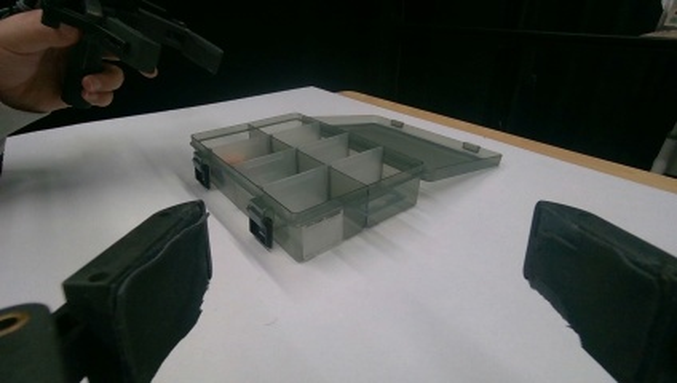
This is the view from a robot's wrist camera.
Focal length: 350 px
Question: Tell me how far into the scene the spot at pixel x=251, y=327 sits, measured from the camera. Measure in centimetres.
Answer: Close to 19.2 centimetres.

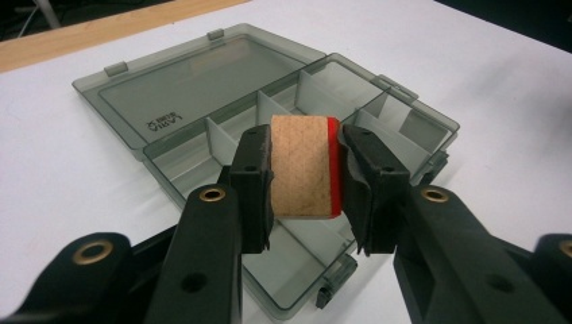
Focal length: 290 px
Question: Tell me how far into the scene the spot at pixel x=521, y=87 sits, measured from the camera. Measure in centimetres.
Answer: Close to 34.9 centimetres.

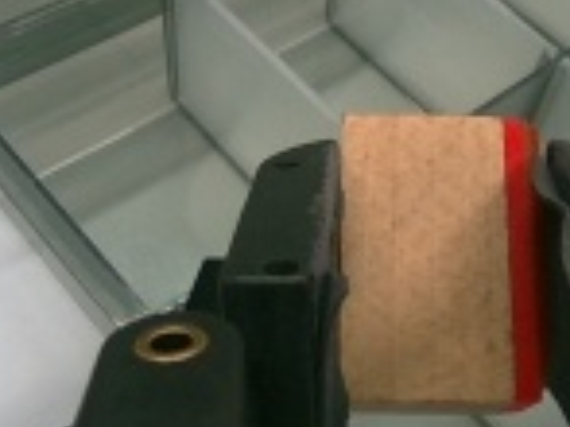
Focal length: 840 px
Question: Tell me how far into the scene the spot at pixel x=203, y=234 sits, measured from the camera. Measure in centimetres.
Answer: Close to 18.5 centimetres.

